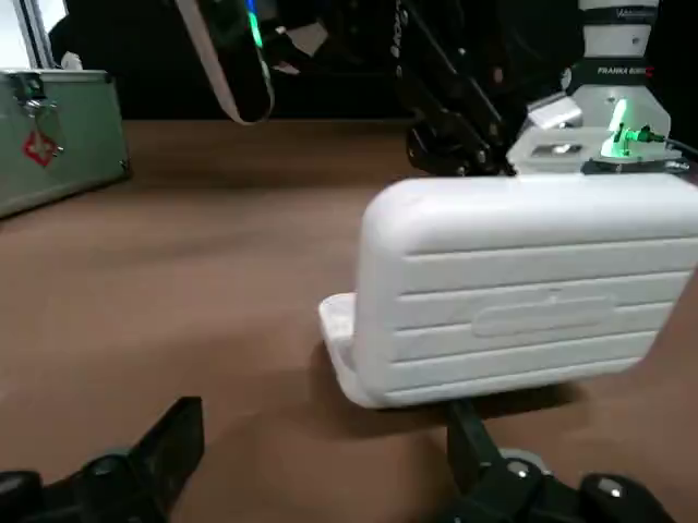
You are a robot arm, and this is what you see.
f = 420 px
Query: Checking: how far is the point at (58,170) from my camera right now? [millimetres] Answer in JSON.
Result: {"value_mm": 413}
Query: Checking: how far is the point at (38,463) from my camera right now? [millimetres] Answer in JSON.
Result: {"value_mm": 145}
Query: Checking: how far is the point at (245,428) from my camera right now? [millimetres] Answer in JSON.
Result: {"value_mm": 160}
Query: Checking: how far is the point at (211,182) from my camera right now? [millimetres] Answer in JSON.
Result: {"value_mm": 508}
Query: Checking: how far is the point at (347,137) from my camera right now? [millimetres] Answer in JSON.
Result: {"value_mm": 858}
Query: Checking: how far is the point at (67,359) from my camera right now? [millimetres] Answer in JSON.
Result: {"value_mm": 197}
